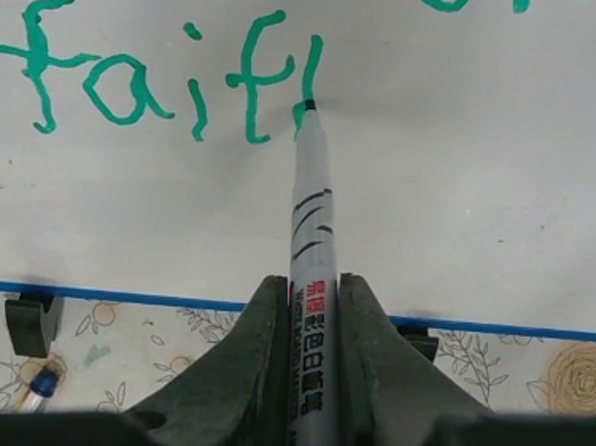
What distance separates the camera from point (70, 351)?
29.5 cm

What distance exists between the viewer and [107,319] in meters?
0.295

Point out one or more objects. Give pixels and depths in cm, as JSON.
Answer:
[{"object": "grey marker", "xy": [312, 278], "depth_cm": 14.0}]

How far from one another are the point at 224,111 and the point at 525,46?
8.4 cm

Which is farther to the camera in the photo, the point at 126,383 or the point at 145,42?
the point at 126,383

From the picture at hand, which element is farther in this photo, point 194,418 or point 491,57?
point 491,57

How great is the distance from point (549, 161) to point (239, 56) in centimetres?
9.9

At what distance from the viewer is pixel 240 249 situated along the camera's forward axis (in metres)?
0.248

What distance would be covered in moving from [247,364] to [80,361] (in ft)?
0.730

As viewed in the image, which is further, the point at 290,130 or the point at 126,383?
the point at 126,383

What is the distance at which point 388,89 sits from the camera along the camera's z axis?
0.617ft

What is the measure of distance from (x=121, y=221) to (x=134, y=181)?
0.073 ft

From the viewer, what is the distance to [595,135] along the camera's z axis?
0.198m

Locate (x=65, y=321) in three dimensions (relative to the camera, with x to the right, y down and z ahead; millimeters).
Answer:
(-98, 42, 295)

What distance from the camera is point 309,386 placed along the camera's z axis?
0.370 feet

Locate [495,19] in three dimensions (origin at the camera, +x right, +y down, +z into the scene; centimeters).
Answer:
(4.9, -5.1, 16.9)

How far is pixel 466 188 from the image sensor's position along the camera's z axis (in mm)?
218

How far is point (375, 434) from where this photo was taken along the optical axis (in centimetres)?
6.7
